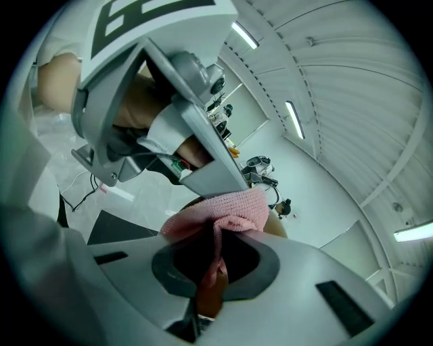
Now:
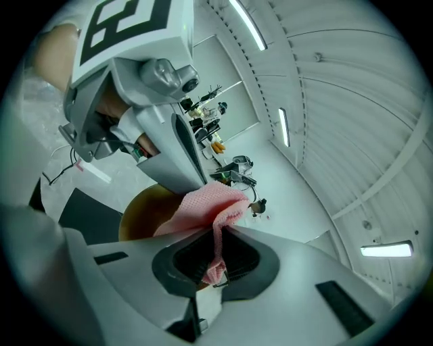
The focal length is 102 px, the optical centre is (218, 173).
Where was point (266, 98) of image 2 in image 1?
[270, 94]
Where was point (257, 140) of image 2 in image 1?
[270, 139]
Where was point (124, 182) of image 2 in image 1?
[148, 198]
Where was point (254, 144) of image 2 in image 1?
[268, 143]
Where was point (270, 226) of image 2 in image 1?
[298, 224]
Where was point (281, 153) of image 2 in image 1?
[298, 146]
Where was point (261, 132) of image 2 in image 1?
[273, 130]
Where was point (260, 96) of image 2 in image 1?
[264, 93]
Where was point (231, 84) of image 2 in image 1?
[233, 89]
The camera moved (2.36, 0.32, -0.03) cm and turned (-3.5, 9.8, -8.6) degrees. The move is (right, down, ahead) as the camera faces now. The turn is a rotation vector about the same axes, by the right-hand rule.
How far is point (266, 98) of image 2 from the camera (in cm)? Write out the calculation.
Match in image 1: (270, 94)
Lens distortion: too large to triangulate
Depth by eye ≈ 272.9 cm
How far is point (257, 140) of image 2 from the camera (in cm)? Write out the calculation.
Match in image 1: (270, 139)
Lens distortion: too large to triangulate
Depth by eye ≈ 419.0 cm
